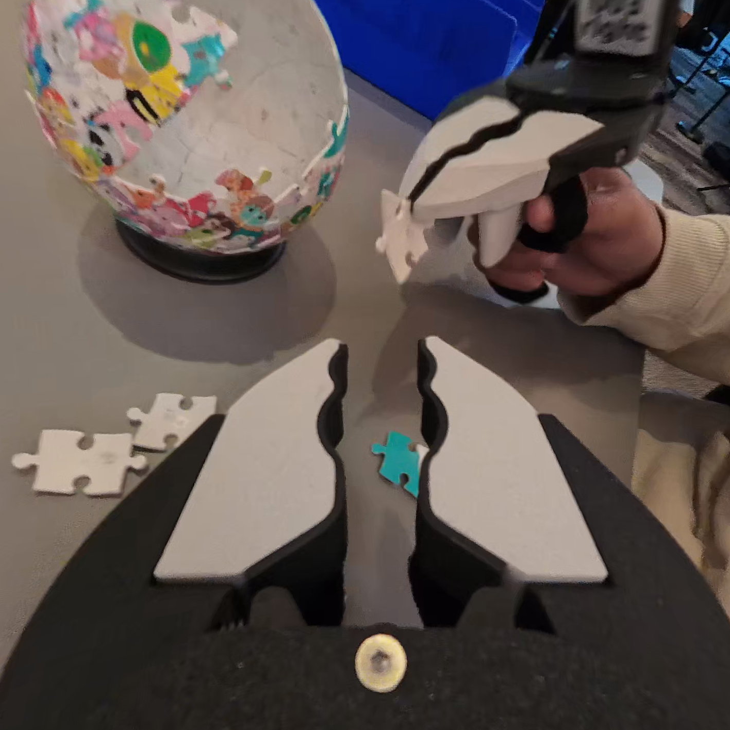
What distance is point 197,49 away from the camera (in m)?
0.141

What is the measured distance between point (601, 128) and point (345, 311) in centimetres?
15.3

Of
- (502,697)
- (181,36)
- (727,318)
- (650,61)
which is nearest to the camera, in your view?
(502,697)

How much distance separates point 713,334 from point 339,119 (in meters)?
0.276

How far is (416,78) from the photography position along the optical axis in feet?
1.276

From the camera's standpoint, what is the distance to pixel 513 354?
27.8cm

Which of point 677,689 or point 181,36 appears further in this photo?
point 181,36

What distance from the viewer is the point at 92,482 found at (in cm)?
16.5

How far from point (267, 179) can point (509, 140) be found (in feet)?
0.328

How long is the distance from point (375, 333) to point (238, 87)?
13.7 centimetres

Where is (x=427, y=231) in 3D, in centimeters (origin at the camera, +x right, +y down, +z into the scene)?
(3.2, -6.7, 20.9)

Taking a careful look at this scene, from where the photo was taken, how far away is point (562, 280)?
0.894ft

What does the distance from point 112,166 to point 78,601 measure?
0.151 metres

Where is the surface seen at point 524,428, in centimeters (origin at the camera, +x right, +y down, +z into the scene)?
(3.5, 1.4, 8.8)

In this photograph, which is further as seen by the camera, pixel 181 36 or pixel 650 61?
pixel 650 61

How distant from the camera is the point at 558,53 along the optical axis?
1.363m

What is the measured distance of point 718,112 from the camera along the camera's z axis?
3565mm

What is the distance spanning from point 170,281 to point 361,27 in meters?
0.314

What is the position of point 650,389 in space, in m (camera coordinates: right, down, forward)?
(0.256, 0.023, 0.355)

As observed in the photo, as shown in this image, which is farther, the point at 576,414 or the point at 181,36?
the point at 576,414

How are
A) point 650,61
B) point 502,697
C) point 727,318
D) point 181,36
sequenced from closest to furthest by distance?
point 502,697
point 181,36
point 650,61
point 727,318

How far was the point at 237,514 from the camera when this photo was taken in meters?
0.072

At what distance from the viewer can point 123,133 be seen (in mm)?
149
